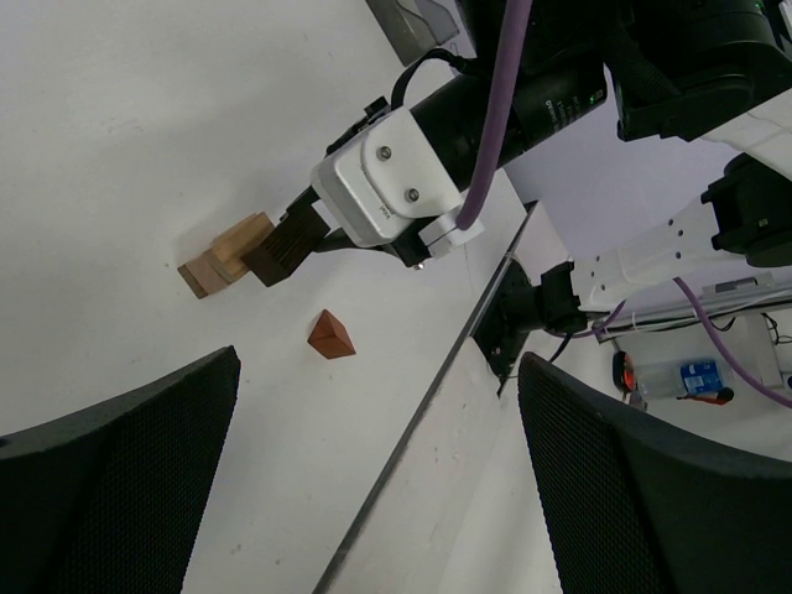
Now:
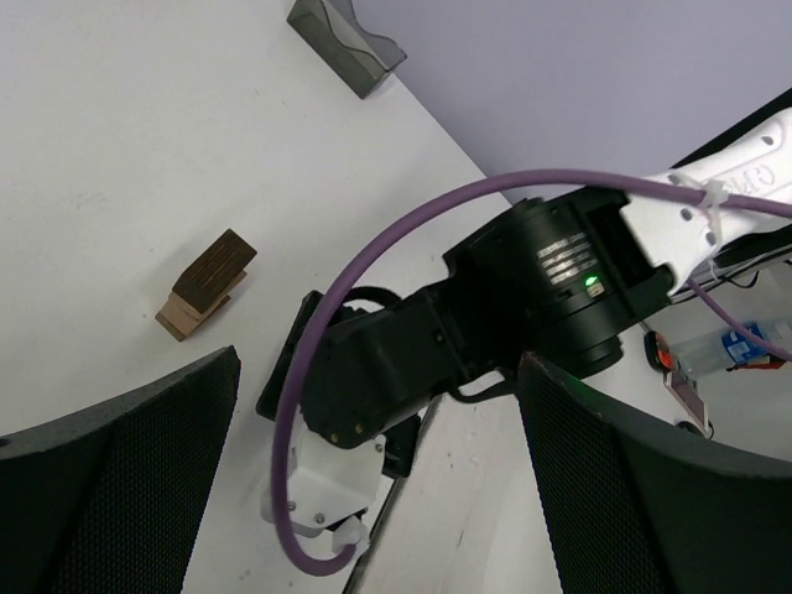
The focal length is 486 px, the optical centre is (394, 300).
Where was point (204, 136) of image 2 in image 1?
[248, 76]
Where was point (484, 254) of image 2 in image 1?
moved
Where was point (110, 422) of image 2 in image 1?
on the gripper
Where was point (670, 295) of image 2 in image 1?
moved
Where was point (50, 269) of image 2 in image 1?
[73, 197]
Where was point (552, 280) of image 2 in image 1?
moved
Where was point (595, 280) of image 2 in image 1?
moved
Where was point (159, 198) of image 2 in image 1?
[194, 137]
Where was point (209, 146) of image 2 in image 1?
[252, 88]
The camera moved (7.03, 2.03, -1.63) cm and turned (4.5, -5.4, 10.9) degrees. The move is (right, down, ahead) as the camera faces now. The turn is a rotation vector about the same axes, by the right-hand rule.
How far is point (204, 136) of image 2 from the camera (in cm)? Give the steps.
Same point in image 1: (248, 76)
Lens distortion: small
Corrected for the turn = (248, 76) rotated by (-4.5, 5.4, -10.9) degrees = (266, 151)
Shift in x = 266 − 204 = 62 px
Pixels from centre = 266 − 394 = -128 px
Depth = (focal length × move right − pixels from centre × move ahead) / shift = (486 × 7.03 − (-128) × (-1.63)) / 62 = (3416.58 − 208.64) / 62 = 3207.94 / 62 = 51.7 cm
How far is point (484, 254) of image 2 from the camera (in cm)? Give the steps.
Same point in image 1: it moved, so can't triangulate
Depth ≈ 22.7 cm
